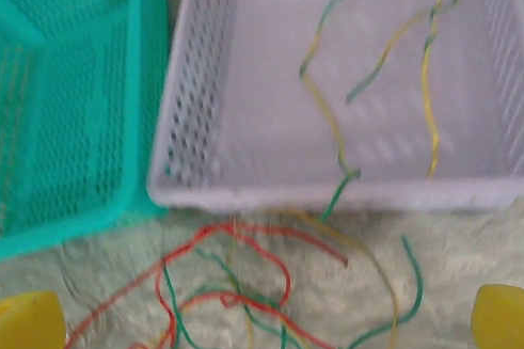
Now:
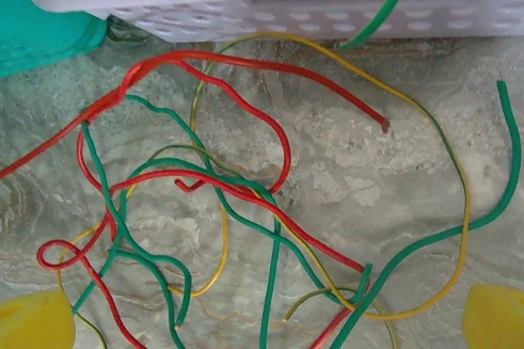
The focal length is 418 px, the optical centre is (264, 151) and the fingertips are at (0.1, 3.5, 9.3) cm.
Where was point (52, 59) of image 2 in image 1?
[134, 222]
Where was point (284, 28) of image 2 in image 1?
[283, 207]
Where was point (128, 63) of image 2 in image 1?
[184, 226]
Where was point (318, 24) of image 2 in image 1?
[302, 205]
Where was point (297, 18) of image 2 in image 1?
[290, 203]
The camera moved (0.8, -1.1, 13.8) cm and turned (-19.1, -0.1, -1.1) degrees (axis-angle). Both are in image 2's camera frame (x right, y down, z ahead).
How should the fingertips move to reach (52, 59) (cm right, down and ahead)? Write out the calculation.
In image 1: (134, 222)
Lens distortion: small
With the camera's turn undone = (134, 222) rotated by (19.1, 0.1, 1.1) degrees = (135, 79)
Disparity in x = 135 - 52 = 83 px
Pixels from centre = 135 - 264 = -129 px
Depth = (focal length * move right - pixels from centre * move ahead) / disparity = (418 * 0.8 - (-129) * 13.8) / 83 = (334.4 - (-1780.2)) / 83 = 2114.6 / 83 = 25.5 cm
Right of the camera = (x - centre x) * depth / focal length = (52 - 264) * 25.5 / 418 = -12.9 cm
Down from the camera = (y - centre y) * depth / focal length = (59 - 151) * 25.5 / 418 = -5.6 cm
Offset = (right, down, depth) - fingertips = (-12.9, -5.6, 25.5) - (0.1, 3.5, 9.3) = (-13.0, -9.1, 16.2) cm
Is that point where the fingertips would close? no
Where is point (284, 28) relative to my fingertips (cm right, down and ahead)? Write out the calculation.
In image 1: (283, 207)
Lens distortion: small
With the camera's turn undone = (283, 207) rotated by (19.1, 0.1, 1.1) degrees = (284, 67)
Disparity in y = 67 - 28 = 39 px
Pixels from centre = 67 - 151 = -84 px
Depth = (focal length * move down - pixels from centre * move ahead) / disparity = (418 * (-1.1) - (-84) * 13.8) / 39 = (-459.8 - (-1159.2)) / 39 = 699.4 / 39 = 17.9 cm
Right of the camera = (x - centre x) * depth / focal length = (284 - 264) * 17.9 / 418 = 0.9 cm
Down from the camera = (y - centre y) * depth / focal length = (28 - 151) * 17.9 / 418 = -5.3 cm
Offset = (right, down, depth) - fingertips = (0.9, -5.3, 17.9) - (0.1, 3.5, 9.3) = (0.8, -8.8, 8.6) cm
Is that point where the fingertips would close? no
